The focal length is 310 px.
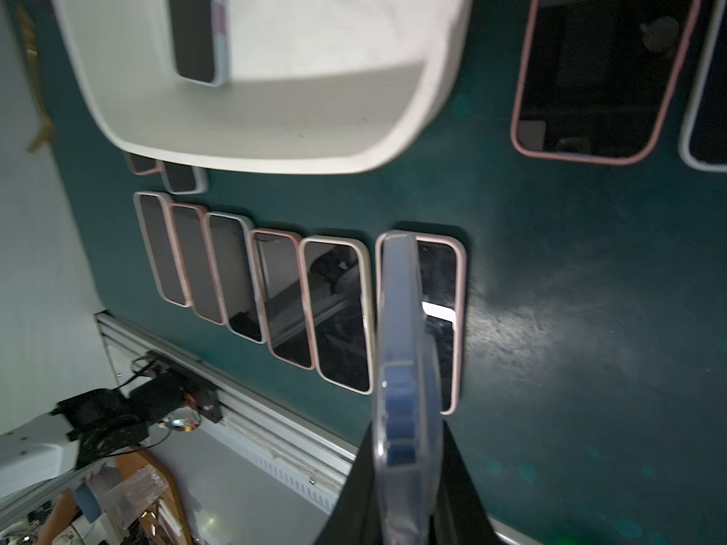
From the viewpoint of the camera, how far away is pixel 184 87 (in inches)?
12.69

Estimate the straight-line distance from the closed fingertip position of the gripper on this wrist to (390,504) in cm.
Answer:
3.8

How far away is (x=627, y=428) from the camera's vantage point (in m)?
0.20

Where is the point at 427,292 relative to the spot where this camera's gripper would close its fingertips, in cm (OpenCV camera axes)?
(4.2, -3.4, 15.5)

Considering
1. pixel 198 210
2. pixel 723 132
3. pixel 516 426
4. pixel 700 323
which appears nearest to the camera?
pixel 723 132

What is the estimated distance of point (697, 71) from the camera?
5.11 inches

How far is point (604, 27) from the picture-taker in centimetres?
14.2

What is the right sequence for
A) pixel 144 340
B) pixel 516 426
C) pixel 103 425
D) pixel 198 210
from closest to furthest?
pixel 516 426, pixel 198 210, pixel 103 425, pixel 144 340

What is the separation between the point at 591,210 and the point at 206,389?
0.56 meters

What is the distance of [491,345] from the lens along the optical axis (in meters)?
0.24

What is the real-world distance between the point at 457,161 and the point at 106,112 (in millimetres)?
314

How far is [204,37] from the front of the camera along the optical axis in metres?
0.29

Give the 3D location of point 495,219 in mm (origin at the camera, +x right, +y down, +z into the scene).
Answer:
(97, -36, 211)

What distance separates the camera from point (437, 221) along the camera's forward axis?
9.35 inches

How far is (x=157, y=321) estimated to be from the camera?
0.60 meters

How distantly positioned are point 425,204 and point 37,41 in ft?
2.32

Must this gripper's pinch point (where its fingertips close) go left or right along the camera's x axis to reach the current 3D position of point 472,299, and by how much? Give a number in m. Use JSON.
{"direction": "right", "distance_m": 0.076}

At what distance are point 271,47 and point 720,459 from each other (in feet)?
1.44

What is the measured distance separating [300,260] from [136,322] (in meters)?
0.50

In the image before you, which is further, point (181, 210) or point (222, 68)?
point (181, 210)

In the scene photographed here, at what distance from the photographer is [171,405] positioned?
1.769 ft

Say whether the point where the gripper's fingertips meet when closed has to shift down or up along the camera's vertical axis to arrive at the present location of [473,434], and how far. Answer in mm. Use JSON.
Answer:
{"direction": "down", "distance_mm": 89}

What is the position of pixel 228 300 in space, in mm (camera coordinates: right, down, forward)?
(-174, 34, 431)

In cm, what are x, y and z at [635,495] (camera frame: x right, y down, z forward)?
(20.0, 15.3, 20.3)

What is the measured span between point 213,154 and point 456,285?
8.14 inches

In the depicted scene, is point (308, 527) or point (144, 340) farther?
point (144, 340)
